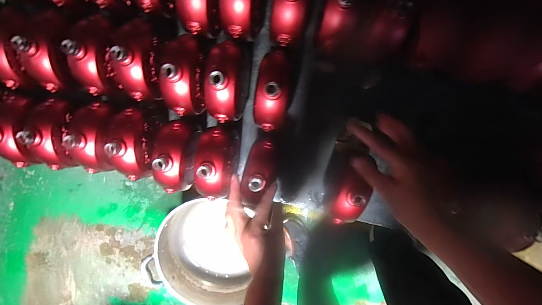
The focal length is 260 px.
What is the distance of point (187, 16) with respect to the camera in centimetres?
45.0

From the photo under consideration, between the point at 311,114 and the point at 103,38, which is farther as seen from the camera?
the point at 311,114

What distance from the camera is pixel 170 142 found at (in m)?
0.463

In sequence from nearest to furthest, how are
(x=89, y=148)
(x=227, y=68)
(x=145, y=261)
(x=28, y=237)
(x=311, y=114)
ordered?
(x=227, y=68)
(x=89, y=148)
(x=311, y=114)
(x=145, y=261)
(x=28, y=237)

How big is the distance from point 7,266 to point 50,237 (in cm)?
21.1

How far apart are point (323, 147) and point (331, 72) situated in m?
0.159

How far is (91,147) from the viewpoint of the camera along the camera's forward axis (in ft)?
1.562

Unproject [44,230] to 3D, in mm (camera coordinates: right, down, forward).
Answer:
(-806, 278, 940)

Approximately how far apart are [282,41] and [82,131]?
0.384 metres

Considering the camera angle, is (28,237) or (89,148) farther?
(28,237)

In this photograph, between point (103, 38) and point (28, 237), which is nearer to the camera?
point (103, 38)

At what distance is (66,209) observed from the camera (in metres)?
0.947

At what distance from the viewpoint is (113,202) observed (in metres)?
0.928

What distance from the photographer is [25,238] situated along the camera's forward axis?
0.939 m

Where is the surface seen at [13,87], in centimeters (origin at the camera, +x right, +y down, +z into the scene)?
(-47.5, -11.9, 48.8)

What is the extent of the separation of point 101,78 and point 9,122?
199mm

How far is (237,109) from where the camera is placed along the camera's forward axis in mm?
478

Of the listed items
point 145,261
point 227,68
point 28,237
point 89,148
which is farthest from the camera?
point 28,237

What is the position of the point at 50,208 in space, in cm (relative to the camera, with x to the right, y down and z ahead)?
(-77.1, 19.5, 92.7)

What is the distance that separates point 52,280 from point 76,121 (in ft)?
2.854

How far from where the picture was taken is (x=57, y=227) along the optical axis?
951mm

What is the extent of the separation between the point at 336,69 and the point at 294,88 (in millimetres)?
95

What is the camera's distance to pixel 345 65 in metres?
0.543
